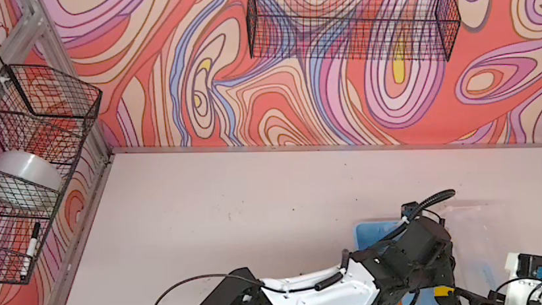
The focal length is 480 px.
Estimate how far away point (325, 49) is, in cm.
107.9
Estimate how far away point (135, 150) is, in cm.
127.2
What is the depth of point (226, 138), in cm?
125.4
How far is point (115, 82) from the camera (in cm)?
112.0
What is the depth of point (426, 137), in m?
1.268
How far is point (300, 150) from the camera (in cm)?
127.5
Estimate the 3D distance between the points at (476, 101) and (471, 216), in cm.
35.0
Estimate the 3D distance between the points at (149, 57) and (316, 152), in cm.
46.4
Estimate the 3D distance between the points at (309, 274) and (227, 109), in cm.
70.1
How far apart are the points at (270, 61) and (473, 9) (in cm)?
44.7
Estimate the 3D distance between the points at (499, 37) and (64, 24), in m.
0.926
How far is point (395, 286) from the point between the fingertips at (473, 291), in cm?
12.9
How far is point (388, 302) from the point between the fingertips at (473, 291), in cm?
14.0
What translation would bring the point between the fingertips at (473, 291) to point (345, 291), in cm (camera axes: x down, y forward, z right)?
-2.2, -11.3, -19.9
